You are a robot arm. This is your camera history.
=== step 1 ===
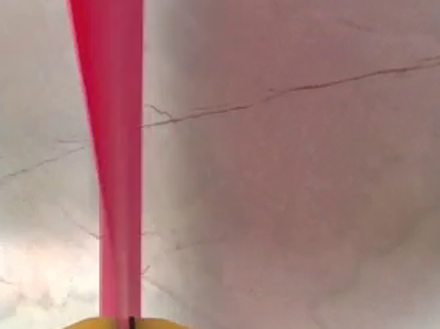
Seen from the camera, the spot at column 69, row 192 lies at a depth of 16.2 cm.
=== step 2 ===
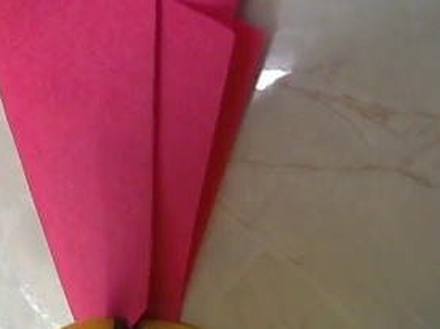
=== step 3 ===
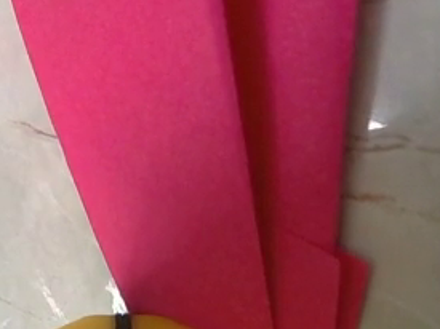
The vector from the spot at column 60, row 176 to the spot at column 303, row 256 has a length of 4.5 cm.
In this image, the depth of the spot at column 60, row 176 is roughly 9.6 cm.
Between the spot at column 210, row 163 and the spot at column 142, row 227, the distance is 1.7 cm.
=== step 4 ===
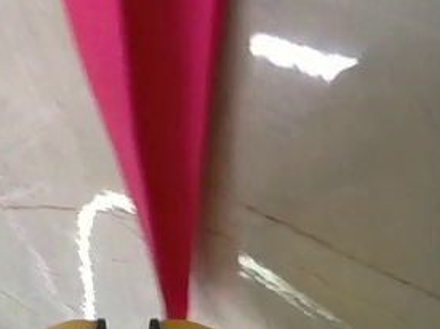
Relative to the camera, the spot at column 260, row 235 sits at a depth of 9.4 cm.
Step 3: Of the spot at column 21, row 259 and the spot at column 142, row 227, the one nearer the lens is the spot at column 142, row 227.
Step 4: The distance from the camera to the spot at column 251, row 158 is 8.9 cm.
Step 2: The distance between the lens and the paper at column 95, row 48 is 6.9 cm.
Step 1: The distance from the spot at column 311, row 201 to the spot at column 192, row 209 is 2.8 cm.
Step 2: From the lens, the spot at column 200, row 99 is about 6.6 cm away.
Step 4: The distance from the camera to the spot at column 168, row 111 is 8.9 cm.
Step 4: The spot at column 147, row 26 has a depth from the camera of 8.4 cm.
